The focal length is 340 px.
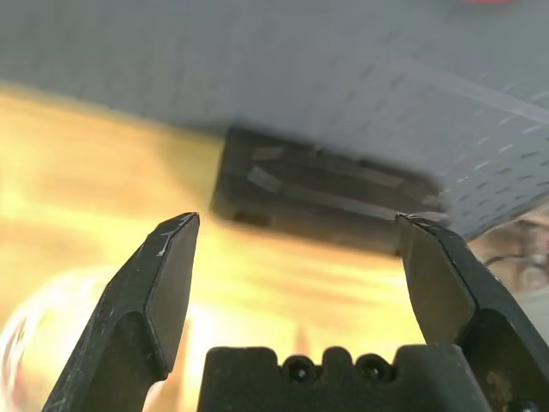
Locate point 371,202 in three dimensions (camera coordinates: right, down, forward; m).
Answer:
(0.077, -0.003, 0.267)

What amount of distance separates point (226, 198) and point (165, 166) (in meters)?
0.067

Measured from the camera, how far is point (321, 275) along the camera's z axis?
25.7 centimetres

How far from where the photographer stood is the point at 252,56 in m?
0.220

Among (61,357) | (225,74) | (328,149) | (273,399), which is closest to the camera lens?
(273,399)

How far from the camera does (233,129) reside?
0.261 m

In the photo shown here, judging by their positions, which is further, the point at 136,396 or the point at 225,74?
the point at 225,74

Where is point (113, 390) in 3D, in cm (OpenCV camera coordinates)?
(-3.3, 3.8, 6.9)

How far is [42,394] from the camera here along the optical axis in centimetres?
17.4

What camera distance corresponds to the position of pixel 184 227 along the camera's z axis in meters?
0.112

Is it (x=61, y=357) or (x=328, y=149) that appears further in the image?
(x=328, y=149)

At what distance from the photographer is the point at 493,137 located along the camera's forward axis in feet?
0.891

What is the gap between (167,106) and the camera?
0.257 m

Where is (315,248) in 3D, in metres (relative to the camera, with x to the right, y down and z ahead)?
(0.033, 0.033, 0.268)

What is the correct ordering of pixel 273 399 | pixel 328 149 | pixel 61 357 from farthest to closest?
pixel 328 149 → pixel 61 357 → pixel 273 399

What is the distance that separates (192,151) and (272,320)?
0.486ft

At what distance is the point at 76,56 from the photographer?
0.224 m

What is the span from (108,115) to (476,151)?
0.304 m

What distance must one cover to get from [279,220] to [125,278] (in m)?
0.165

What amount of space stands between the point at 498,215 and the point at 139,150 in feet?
1.208

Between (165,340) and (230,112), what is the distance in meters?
0.203

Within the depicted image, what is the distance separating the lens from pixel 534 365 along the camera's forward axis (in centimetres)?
6.4

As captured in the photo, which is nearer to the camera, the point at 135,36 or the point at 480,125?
the point at 135,36
